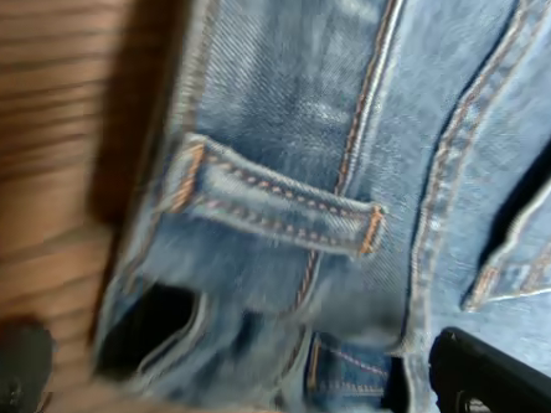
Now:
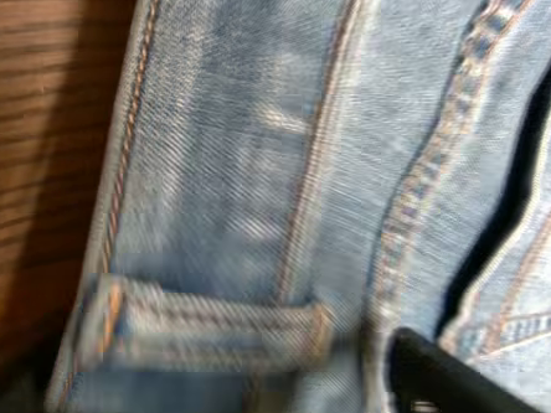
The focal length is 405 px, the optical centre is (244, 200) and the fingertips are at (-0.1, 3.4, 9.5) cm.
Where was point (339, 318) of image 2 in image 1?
[392, 221]
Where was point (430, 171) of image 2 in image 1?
[492, 85]
